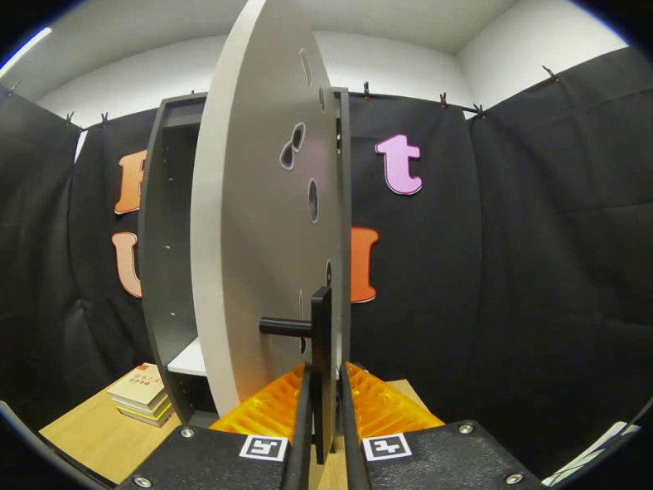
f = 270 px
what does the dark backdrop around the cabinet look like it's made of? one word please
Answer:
fabric
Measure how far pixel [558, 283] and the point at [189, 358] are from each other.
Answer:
45.2 inches
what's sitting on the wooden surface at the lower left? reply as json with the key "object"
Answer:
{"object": "stack of books"}
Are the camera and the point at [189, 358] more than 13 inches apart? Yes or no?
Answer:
yes
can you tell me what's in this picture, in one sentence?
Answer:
a gripper with orange pads is at the handle of an open cabinet door, with black curtains and colourful cut-out letters hanging behind it and a stack of books on the left.
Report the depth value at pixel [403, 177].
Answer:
39.8 inches
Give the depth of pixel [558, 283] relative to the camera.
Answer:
27.3 inches
